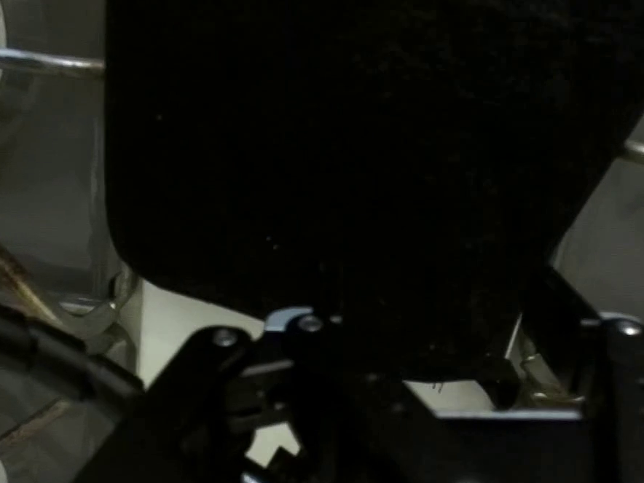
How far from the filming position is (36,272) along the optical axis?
253mm

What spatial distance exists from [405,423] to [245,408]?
0.042 m

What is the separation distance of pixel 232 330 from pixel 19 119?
17.2cm

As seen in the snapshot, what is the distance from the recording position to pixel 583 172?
0.138 m

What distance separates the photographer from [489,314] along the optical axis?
0.164 meters

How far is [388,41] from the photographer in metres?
0.131

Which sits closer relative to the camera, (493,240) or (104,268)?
(493,240)

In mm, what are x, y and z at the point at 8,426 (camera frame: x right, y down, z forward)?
(-164, 97, 284)

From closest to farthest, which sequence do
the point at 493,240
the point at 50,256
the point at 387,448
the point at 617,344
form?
the point at 387,448 < the point at 617,344 < the point at 493,240 < the point at 50,256

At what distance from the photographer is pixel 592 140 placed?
0.440 feet

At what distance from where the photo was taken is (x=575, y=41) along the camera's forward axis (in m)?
0.124

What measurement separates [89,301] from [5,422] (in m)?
0.098

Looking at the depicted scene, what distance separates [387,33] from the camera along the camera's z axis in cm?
13.0

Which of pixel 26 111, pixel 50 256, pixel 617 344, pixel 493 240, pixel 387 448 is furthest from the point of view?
pixel 50 256

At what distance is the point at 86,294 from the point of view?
250 mm

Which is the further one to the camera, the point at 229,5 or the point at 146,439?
the point at 229,5

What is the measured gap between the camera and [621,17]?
0.120 metres

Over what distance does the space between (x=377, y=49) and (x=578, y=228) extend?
0.501 ft

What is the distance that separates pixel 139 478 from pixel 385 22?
11.0 cm

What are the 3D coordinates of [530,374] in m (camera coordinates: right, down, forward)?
(0.094, 0.060, 0.238)

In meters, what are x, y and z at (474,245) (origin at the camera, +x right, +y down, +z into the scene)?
(0.044, 0.001, 0.153)

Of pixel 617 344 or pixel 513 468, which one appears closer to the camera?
pixel 513 468
